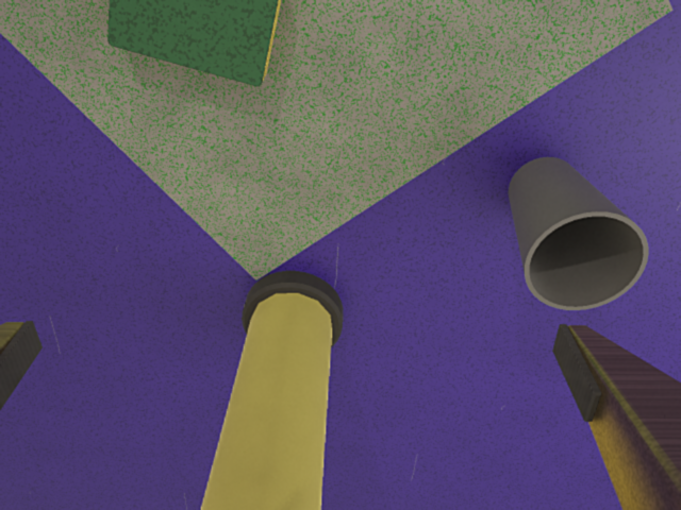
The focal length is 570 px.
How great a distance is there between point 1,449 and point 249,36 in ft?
1.857

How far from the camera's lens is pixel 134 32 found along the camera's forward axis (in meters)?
0.368

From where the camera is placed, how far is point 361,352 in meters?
0.549

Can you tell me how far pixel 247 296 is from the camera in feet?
1.665

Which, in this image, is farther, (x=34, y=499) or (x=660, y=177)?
(x=34, y=499)

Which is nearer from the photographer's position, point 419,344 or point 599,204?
point 599,204

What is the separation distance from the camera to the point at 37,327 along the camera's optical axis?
1.794 feet

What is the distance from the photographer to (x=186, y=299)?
52.1 cm

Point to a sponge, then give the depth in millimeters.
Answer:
[199, 34], 368 millimeters

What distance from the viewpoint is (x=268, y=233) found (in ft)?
1.569

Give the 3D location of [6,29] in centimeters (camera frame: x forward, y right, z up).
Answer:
(39.4, -23.0, 15.6)

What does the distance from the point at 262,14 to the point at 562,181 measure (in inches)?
8.85

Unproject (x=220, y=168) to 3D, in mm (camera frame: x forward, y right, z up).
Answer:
(447, -93, 68)

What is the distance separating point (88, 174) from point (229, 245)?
0.405 ft

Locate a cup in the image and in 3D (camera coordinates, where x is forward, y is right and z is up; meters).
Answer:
(577, 248), at (0.417, 0.172, 0.005)

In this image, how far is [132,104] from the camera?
1.381 ft

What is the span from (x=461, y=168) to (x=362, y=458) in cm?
36.0

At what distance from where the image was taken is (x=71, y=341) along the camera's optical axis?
0.555m

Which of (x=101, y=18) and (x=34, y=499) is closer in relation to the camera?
(x=101, y=18)
